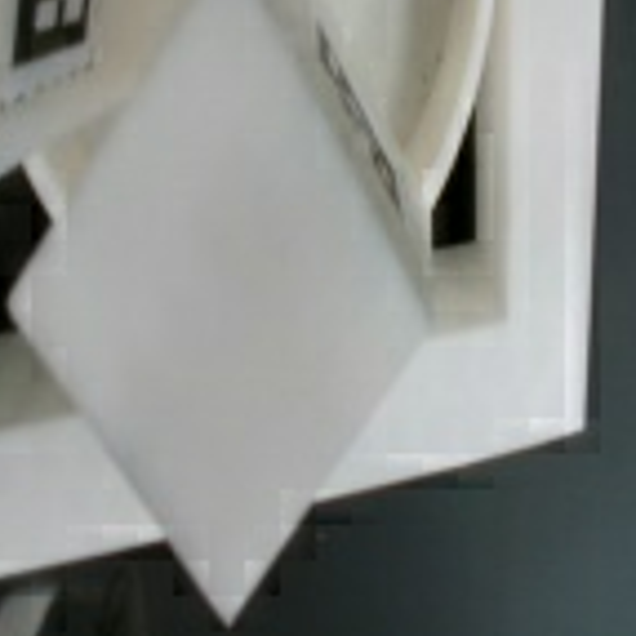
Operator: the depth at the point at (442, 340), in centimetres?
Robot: 15.9 centimeters.
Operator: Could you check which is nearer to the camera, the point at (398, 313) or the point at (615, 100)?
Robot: The point at (398, 313).
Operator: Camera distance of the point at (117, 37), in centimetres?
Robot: 15.9 centimeters.
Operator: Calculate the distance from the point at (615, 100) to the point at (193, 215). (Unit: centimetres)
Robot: 13.0 centimeters.
